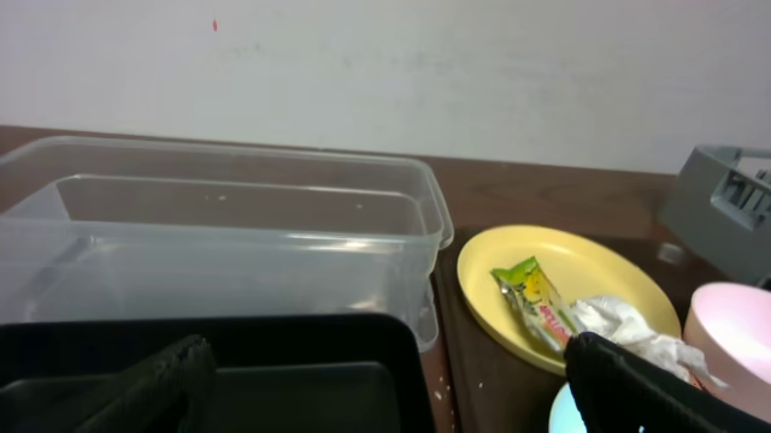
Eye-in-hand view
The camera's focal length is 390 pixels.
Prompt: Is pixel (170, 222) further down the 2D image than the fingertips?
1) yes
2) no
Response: 2

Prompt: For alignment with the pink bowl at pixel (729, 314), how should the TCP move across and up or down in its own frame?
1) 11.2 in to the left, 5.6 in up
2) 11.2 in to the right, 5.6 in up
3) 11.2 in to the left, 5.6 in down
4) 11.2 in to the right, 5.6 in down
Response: 4

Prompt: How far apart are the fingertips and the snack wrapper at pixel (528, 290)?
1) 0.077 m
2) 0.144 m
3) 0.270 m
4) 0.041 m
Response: 3

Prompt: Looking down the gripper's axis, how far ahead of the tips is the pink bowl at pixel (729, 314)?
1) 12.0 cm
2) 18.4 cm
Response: 2

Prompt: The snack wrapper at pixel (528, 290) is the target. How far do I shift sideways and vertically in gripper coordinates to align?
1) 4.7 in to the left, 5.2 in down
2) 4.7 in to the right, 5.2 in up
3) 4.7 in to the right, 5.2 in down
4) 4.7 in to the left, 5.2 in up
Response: 3

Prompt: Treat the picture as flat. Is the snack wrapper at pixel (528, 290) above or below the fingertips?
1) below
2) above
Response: 2

